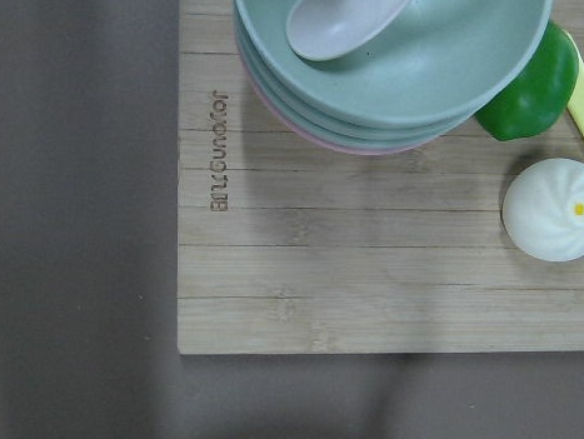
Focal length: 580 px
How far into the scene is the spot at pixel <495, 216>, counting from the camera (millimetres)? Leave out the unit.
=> 352
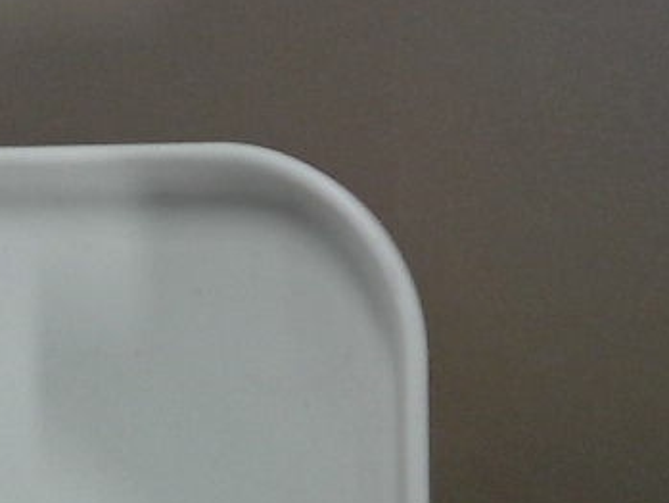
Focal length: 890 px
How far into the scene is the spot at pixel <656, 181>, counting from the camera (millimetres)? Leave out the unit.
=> 204
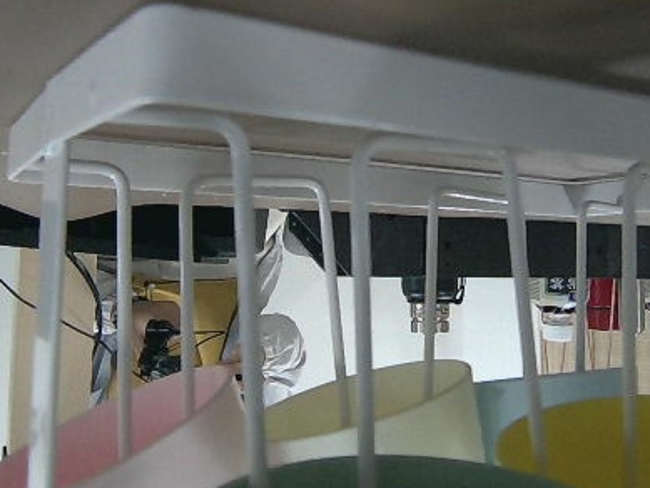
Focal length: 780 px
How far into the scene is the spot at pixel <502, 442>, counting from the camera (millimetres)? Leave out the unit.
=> 189
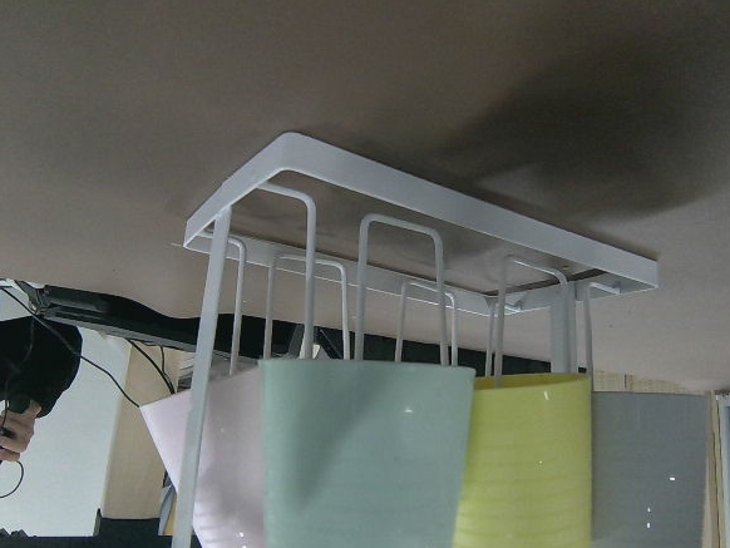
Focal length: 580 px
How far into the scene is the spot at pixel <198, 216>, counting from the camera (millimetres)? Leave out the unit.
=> 292
